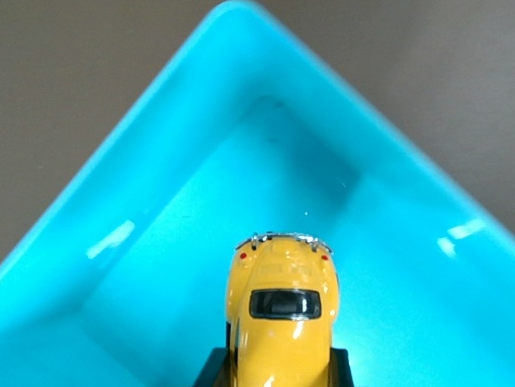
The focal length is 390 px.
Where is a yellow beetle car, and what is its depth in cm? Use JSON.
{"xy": [282, 283], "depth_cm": 15.1}
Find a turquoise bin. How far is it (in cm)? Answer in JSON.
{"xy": [247, 139], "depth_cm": 27.6}
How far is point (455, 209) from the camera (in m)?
0.191
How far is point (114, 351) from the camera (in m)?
0.286
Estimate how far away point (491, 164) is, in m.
0.269
